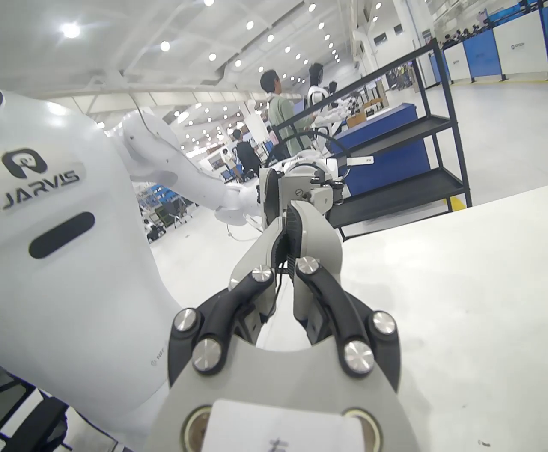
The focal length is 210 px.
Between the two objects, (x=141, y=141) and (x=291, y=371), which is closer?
(x=291, y=371)

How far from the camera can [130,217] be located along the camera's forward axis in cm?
30.0

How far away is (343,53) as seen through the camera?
5.46 m

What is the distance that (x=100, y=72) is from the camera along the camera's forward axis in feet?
11.35

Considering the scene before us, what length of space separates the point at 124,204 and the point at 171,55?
540.0cm

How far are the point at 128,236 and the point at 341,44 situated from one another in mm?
7226

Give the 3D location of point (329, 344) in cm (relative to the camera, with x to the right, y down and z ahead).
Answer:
(1.7, 4.0, 6.2)

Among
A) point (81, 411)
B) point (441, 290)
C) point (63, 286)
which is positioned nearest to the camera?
point (63, 286)

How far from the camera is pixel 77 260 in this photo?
22.2 cm

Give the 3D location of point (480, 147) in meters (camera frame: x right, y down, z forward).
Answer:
(2.106, -0.711, 1.995)

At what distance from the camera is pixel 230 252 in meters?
2.68

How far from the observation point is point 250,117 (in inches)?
217.50

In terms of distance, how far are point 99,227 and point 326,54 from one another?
280.52 inches

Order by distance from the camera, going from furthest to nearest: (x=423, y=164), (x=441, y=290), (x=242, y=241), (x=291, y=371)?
(x=242, y=241)
(x=423, y=164)
(x=441, y=290)
(x=291, y=371)

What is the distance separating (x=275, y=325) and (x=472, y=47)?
19.132 ft

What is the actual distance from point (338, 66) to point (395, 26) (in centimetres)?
161.4

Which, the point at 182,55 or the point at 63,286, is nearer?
the point at 63,286

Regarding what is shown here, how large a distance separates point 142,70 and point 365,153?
5.07m

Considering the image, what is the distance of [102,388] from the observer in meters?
0.25

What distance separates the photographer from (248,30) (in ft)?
14.65

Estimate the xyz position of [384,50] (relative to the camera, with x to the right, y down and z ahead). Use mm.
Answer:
(2881, -4441, 5208)

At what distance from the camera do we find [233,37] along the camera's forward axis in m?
4.48
